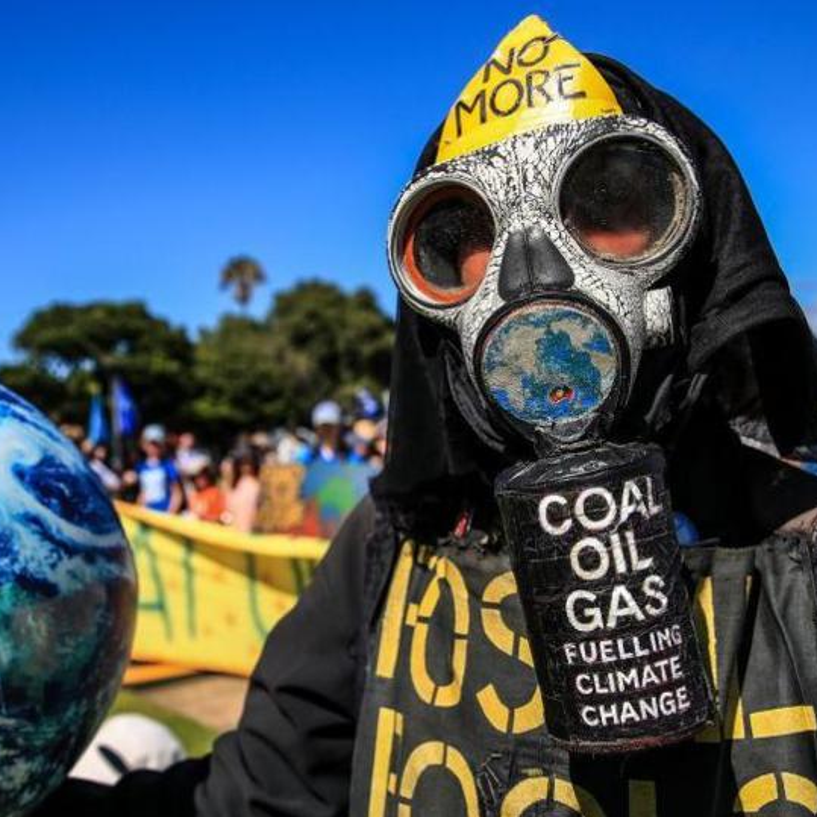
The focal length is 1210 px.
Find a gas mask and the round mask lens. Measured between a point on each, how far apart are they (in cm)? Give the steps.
Gas mask: pixel (564, 372), depth ≈ 73.3 cm
Round mask lens: pixel (549, 366), depth ≈ 73.7 cm
Difference across the image ≈ 0.9 cm
Depth difference = 73.7 - 73.3 = 0.4 cm
Straight-line distance = sqrt(difference across the image^2 + depth difference^2) = sqrt(0.9^2 + 0.4^2) = 1.0 cm
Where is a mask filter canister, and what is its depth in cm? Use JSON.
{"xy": [604, 599], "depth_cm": 67.8}
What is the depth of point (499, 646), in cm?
85.4
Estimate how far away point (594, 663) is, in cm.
67.9
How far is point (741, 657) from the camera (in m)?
0.768
